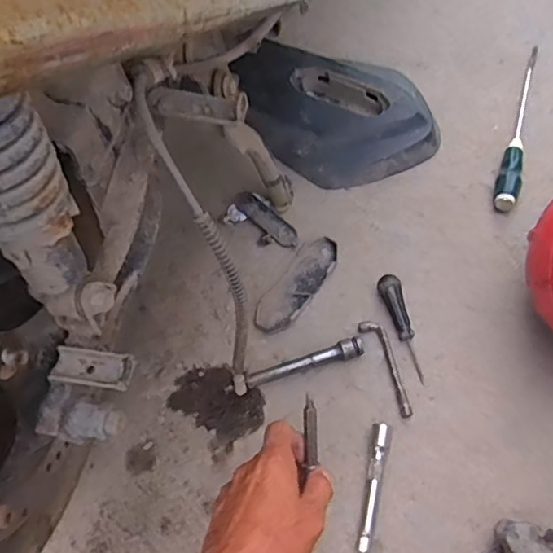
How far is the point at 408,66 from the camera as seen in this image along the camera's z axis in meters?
0.846

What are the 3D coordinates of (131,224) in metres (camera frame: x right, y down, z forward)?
(-0.098, -0.035, 0.415)

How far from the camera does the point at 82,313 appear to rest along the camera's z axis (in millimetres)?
358

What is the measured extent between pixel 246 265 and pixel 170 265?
0.296ft

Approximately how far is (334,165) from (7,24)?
2.048 ft

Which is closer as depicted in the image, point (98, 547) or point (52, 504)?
point (52, 504)

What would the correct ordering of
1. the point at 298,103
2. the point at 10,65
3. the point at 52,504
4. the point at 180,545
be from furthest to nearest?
the point at 298,103
the point at 180,545
the point at 52,504
the point at 10,65

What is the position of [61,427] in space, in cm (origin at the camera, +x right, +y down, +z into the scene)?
(-13.1, 9.4, 36.9)

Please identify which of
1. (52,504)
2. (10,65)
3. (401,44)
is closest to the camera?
(10,65)

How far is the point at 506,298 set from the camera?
0.640 m

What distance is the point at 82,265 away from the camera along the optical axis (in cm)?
34.5

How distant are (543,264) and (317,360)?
0.817 feet

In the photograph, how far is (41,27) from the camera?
11.8 cm

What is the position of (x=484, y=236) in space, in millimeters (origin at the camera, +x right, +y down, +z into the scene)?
(258, -49, 684)

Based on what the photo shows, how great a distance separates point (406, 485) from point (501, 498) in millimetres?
96

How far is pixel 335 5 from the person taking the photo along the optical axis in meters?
0.877

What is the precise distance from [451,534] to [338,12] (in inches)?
29.13

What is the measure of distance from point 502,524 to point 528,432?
0.113m

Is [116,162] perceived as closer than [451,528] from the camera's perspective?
Yes

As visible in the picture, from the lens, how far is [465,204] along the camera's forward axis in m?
0.699

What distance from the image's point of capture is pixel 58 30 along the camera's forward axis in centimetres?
12.2

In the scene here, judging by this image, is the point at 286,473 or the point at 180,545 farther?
the point at 180,545

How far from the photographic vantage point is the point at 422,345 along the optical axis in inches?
24.44
